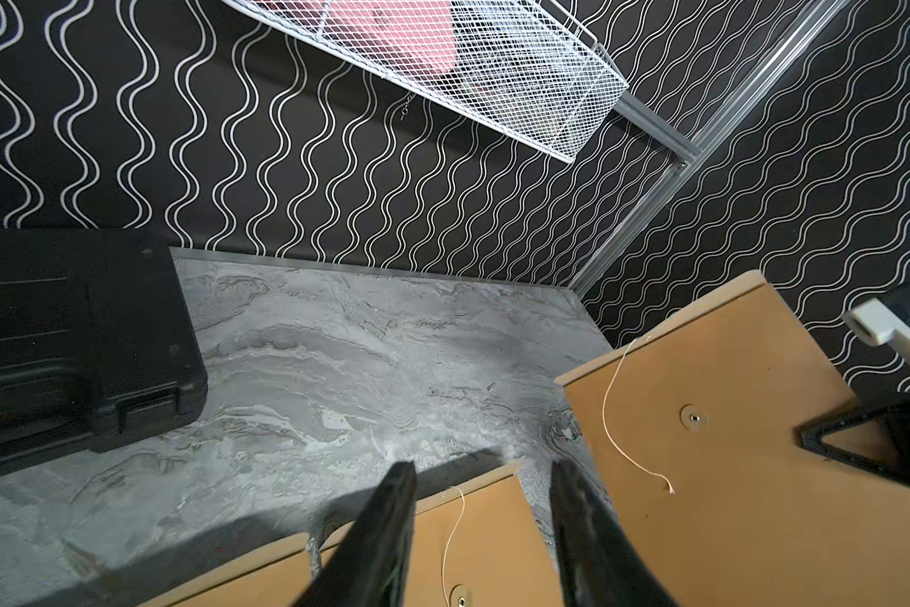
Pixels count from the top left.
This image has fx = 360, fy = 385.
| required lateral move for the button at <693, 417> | right |
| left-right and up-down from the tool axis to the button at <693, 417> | right: 0.208 meters, then down: 0.191 meters |
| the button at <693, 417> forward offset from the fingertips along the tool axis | 0.202 meters |
